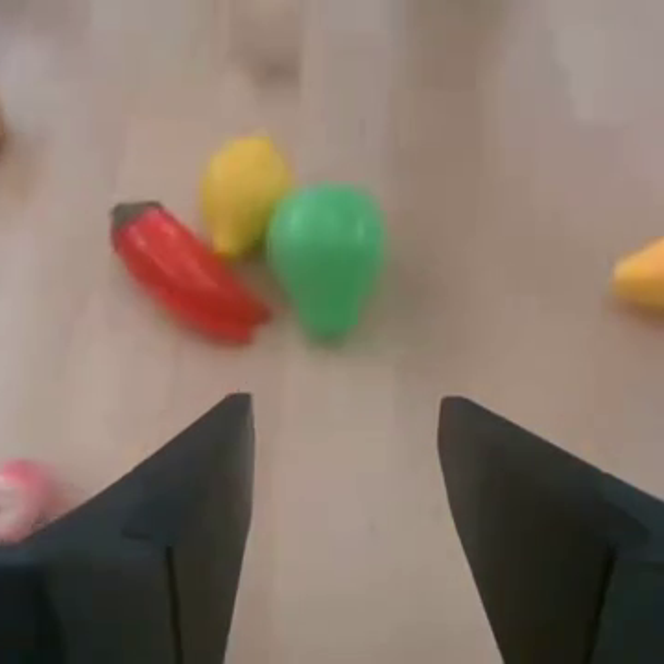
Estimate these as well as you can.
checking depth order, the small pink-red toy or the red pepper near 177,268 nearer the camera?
the small pink-red toy
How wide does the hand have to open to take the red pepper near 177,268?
0.031 metres
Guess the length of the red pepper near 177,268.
0.085 metres
